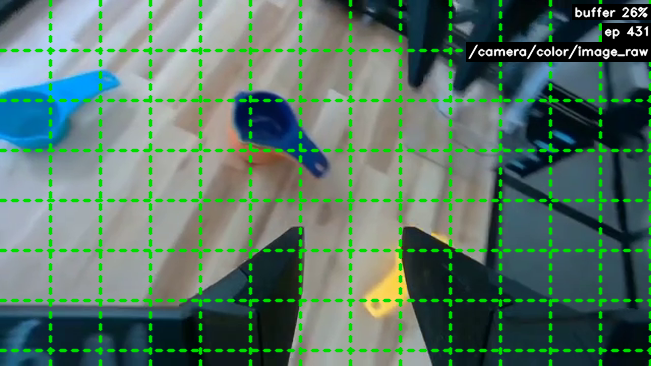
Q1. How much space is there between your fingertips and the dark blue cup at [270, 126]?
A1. 35.4 centimeters

